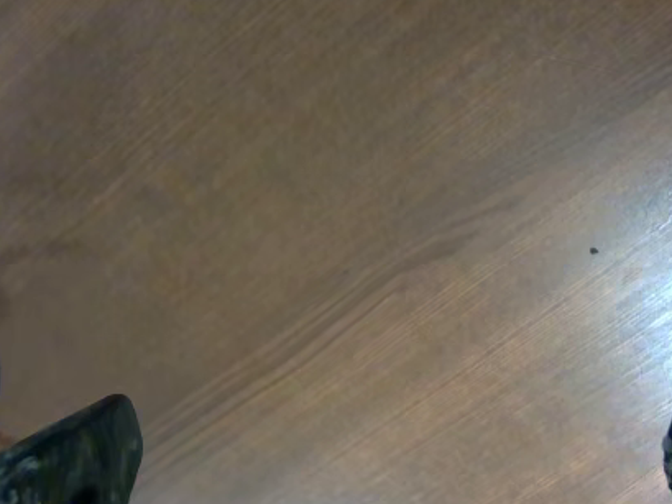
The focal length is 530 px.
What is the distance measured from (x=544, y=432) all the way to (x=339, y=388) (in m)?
0.152

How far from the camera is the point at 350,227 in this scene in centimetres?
36.8

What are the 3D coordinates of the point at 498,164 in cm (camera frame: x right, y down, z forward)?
(10.9, -5.8, 34.4)

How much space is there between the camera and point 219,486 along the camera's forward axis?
41.8cm

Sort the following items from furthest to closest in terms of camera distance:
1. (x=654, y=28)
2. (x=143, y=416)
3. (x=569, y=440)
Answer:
(x=143, y=416) → (x=569, y=440) → (x=654, y=28)

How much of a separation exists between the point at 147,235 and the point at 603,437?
0.356 metres

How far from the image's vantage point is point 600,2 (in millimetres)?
317

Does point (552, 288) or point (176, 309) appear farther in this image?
point (176, 309)

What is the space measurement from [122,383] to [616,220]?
14.64 inches

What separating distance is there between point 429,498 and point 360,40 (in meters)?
0.330

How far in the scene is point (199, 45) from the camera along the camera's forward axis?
1.191 ft

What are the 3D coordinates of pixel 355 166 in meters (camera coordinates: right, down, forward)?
(0.014, -0.058, 0.360)

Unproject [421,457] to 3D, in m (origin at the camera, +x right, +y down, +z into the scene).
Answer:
(0.063, 0.151, 0.389)

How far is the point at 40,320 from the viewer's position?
0.416m

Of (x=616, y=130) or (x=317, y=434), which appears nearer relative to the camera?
(x=616, y=130)

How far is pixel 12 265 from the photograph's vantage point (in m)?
0.412

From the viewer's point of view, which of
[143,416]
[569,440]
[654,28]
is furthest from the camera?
[143,416]

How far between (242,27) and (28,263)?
22.8cm

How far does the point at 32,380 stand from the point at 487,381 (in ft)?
1.104

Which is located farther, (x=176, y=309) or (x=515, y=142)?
(x=176, y=309)

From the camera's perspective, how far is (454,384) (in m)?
0.375

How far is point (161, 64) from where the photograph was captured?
369mm

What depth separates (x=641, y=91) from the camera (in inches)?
12.66
